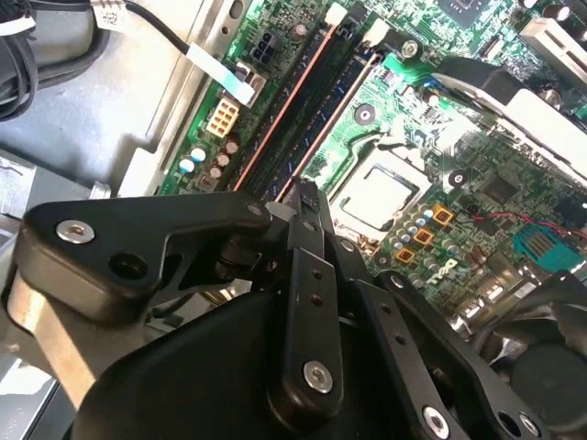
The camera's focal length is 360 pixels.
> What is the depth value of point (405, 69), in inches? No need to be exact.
8 in
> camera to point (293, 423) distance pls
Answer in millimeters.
59 mm
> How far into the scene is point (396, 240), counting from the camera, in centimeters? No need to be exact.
25 cm
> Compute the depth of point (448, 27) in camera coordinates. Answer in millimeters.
182 mm
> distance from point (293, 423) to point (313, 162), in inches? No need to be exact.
7 in
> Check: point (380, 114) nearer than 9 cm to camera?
nope
